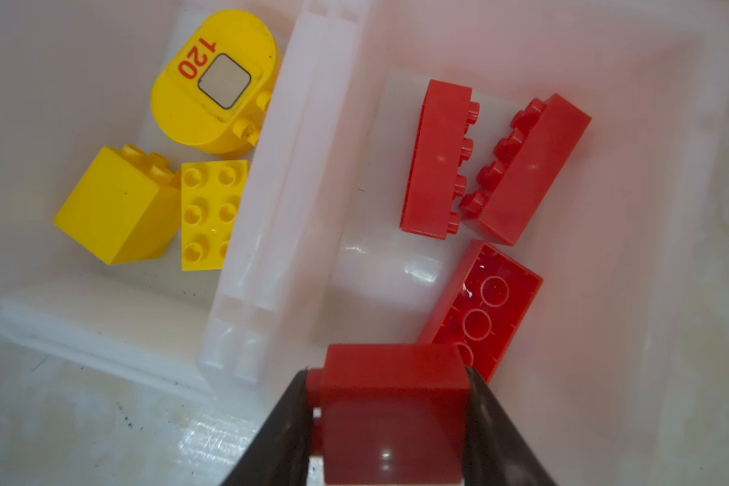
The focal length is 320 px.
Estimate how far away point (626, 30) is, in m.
0.106
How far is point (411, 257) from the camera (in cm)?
16.7
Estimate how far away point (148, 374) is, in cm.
13.1
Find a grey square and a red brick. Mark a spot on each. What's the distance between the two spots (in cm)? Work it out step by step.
Grey square: pixel (214, 84), depth ≈ 14.2 cm
Red brick: pixel (393, 419), depth ≈ 8.1 cm
Gap across the image ≈ 12.7 cm
Depth gap = 14.2 − 8.1 = 6.1 cm
Straight-line distance = √(gap across the image² + depth gap²) = √(12.7² + 6.1²) = 14.1 cm
